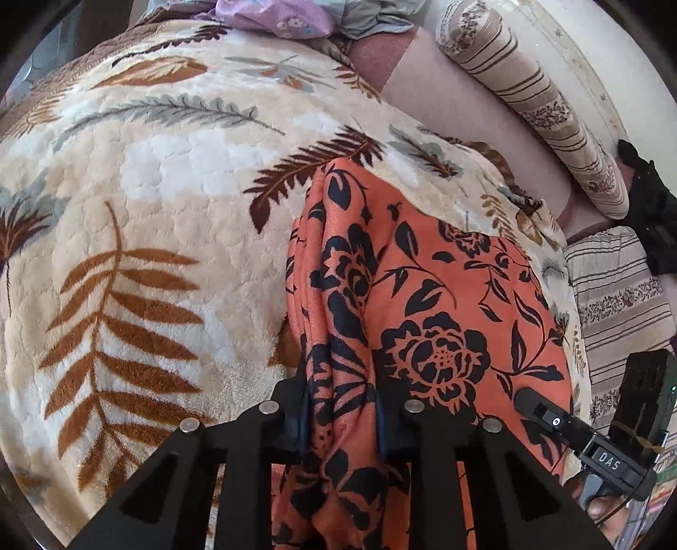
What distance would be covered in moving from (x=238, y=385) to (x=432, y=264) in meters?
0.134

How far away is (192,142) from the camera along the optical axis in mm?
164

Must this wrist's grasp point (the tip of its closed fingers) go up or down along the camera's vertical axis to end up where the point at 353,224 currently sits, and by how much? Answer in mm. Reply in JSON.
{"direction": "up", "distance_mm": 68}

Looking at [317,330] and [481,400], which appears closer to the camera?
[317,330]

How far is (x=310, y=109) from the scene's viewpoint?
9.62 inches

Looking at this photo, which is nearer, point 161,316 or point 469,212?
point 161,316

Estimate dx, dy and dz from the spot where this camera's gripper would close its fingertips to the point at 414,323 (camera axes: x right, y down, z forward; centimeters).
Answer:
(4.1, -1.7, 0.2)

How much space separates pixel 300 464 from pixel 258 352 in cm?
7.5

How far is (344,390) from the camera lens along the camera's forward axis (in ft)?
0.282

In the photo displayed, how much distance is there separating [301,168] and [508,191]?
0.514 meters

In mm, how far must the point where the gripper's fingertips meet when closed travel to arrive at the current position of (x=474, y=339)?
85

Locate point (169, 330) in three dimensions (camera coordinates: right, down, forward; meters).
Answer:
(-0.085, 0.020, 0.111)

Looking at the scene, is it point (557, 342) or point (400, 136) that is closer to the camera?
point (557, 342)

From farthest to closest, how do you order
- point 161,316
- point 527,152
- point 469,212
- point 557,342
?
point 527,152 > point 469,212 > point 557,342 > point 161,316

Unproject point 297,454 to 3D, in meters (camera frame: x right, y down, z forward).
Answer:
(-0.012, 0.048, 0.066)

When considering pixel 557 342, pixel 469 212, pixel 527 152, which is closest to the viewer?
pixel 557 342

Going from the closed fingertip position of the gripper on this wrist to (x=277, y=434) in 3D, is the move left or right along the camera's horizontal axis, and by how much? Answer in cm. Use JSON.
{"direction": "left", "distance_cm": 1.9}

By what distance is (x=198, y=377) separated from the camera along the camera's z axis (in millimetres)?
110

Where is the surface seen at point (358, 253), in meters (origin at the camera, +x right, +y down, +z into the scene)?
(0.010, -0.018, 0.125)

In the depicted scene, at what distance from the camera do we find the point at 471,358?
13.7cm

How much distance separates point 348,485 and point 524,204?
2.146ft

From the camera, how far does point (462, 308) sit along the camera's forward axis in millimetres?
149

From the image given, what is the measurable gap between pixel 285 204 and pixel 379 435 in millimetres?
164

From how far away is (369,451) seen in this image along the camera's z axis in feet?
0.240

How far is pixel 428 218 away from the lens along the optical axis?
0.178m

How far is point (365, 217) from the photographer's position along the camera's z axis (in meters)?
0.136
